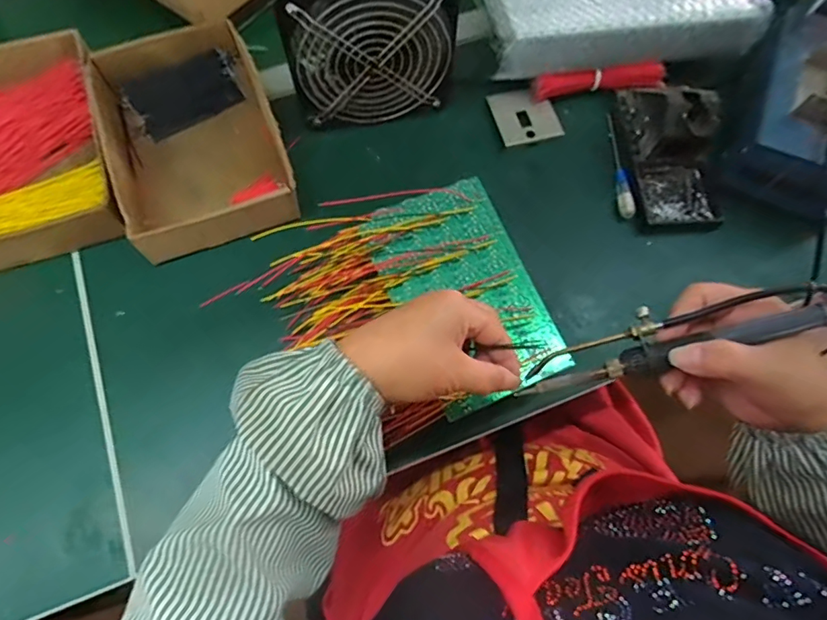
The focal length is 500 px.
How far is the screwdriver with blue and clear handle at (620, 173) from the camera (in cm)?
50.0
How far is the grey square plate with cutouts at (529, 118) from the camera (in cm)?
51.3
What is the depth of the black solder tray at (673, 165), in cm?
47.5
